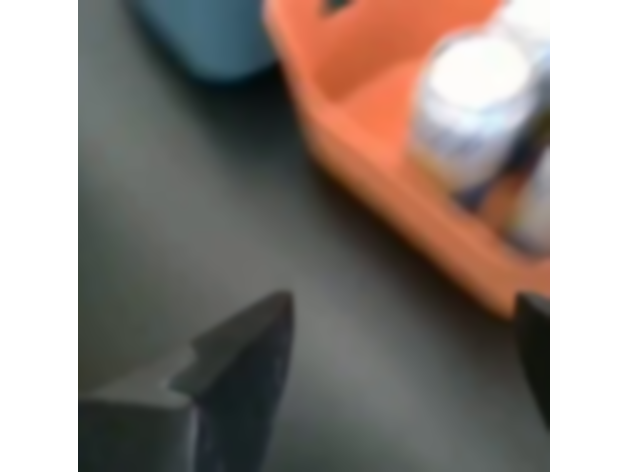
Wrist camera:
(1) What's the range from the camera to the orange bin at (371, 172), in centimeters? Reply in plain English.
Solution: The distance from the camera to the orange bin at (371, 172) is 27.4 centimetres.
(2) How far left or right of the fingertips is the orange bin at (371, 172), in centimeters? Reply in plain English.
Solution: To be in line with the orange bin at (371, 172), the fingertips should slide 0.6 centimetres left.
